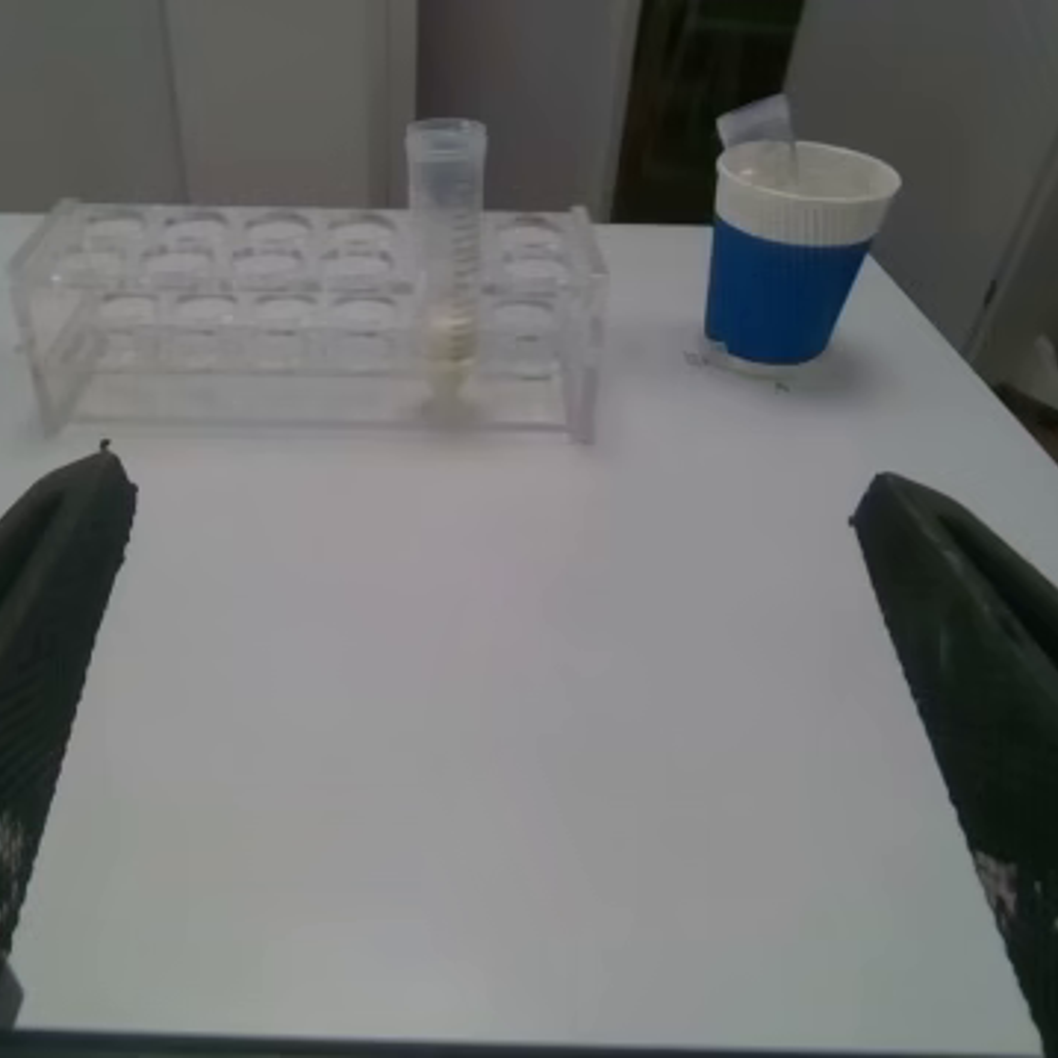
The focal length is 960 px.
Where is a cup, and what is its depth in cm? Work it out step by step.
Pixel: (806, 193)
Opposite edges: (792, 365), (812, 142)
Span in the image = √((812 - 792)² + (365 - 142)²) = 224 px
True span ≈ 10.2 cm
Distance from the camera = focal length · true span / span in the image = 960 · 10.2 / 224 = 43.7 cm
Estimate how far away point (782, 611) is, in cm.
33.5
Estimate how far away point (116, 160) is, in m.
1.346
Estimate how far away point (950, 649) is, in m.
0.102
